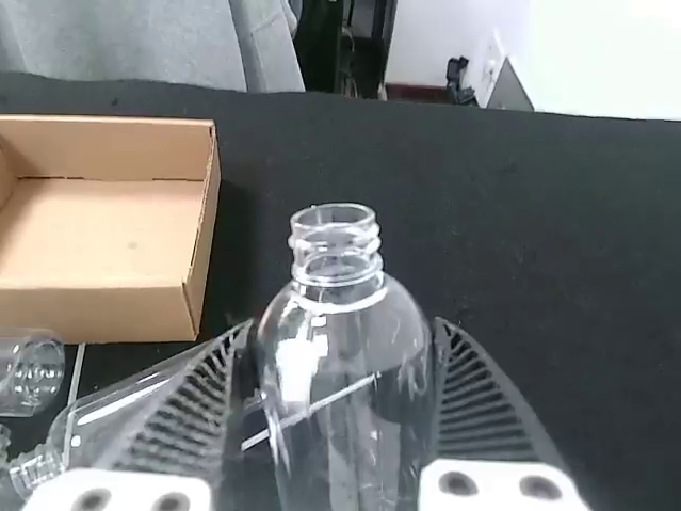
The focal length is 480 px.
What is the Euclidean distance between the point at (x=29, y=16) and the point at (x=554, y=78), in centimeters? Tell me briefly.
That's roughly 95.1 centimetres.
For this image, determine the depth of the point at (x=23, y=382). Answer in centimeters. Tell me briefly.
Roughly 23.9 centimetres.
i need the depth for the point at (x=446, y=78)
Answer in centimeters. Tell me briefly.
Looks like 162.4 centimetres.
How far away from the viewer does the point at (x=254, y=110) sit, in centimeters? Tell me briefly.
The depth is 42.5 centimetres.
